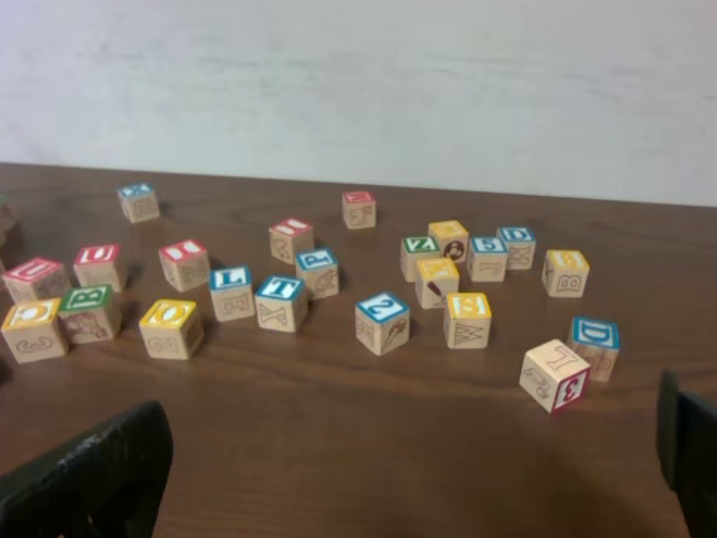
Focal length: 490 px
Q1. Which way in the image, up or down, should the robot move the wooden cube located at 556,371 to put it at the yellow-faced cube located at 566,263?
A1. Up.

Q2. Left or right: which lateral move takes the gripper away from the yellow-faced cube located at 566,263?
A2. Left.

Q3. Determine whether the wooden cube located at 556,371 lies to the left or right of the gripper fingers in image coordinates.
A3. Right.

Q4. Say the robot moves its gripper 3.8 in forward in the direction it's pointing. Would the fingertips end up short of where they'd be level with the wooden cube located at 556,371?
A4. Yes.

